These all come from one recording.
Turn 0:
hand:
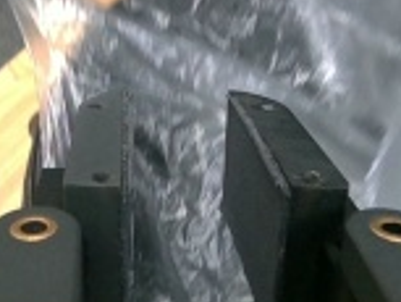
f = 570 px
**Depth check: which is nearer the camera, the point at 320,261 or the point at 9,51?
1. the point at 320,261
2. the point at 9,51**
1

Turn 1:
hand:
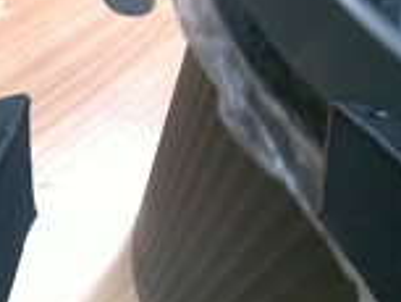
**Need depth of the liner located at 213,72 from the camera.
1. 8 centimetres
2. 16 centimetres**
2

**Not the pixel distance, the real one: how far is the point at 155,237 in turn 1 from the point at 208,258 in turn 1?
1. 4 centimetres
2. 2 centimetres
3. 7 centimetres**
3

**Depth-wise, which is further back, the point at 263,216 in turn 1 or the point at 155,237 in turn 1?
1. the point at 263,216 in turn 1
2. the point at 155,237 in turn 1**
2

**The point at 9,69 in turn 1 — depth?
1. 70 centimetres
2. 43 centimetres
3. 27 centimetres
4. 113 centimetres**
2

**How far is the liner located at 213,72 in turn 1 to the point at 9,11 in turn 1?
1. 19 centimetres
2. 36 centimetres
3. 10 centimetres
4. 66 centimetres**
2

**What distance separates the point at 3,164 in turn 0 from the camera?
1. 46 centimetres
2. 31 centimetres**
1

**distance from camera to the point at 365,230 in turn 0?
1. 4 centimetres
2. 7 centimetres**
2

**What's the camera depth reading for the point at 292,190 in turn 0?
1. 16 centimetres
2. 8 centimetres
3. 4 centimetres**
2

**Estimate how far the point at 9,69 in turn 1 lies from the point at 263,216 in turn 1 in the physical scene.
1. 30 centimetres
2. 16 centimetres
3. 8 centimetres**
1

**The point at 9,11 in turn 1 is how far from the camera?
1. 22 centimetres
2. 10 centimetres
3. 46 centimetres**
3

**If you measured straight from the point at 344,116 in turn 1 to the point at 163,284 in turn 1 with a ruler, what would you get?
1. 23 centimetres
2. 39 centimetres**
1

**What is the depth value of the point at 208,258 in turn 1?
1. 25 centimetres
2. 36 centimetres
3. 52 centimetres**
1

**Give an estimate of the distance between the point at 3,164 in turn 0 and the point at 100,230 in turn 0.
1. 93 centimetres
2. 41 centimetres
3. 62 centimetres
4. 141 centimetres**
2

